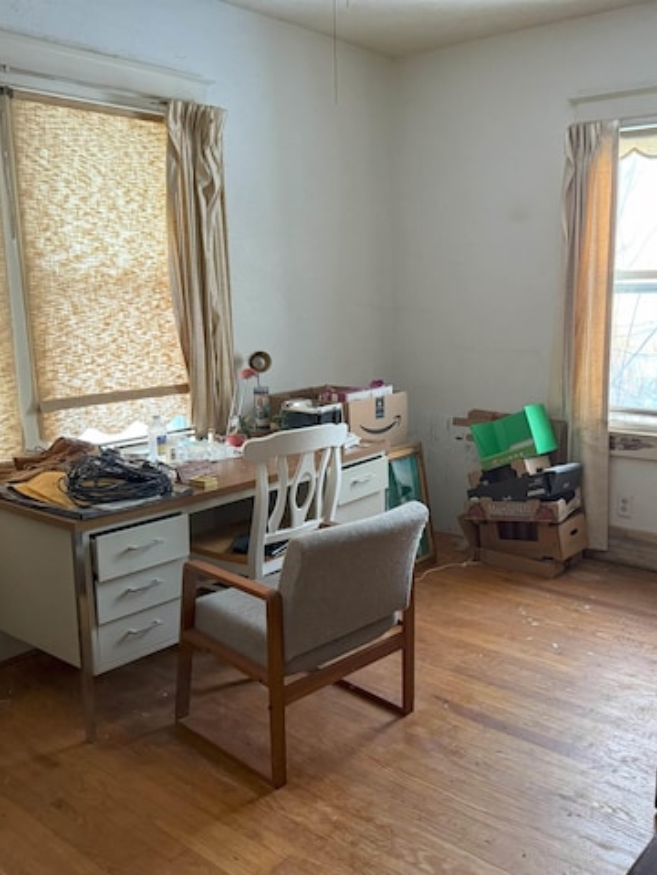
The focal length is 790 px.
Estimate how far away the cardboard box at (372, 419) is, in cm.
384.4
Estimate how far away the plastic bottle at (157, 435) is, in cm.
307.5
